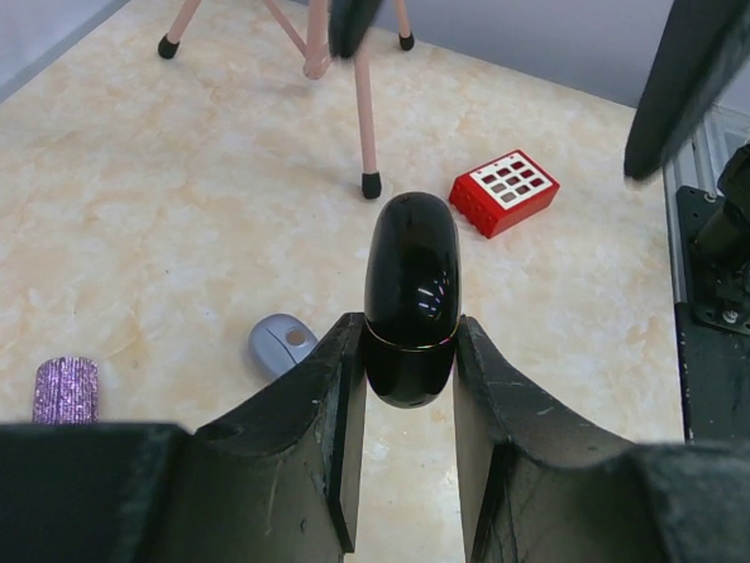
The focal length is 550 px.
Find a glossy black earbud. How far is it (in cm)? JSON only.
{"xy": [411, 280], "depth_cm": 12.3}
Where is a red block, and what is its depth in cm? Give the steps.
Pixel: (504, 190)
Edge pixels: (488, 163), (519, 221)
Apparent size = sqrt((519 - 488)^2 + (221 - 163)^2) = 66 px
Real size: about 7.0 cm
Depth = focal length * real size / apparent size = 550 * 7.0 / 66 = 58.3 cm
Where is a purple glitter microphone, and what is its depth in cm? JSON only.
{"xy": [65, 390], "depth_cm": 35.3}
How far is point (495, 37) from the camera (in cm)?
78.6
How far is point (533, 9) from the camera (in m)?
0.745
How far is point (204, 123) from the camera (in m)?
0.579
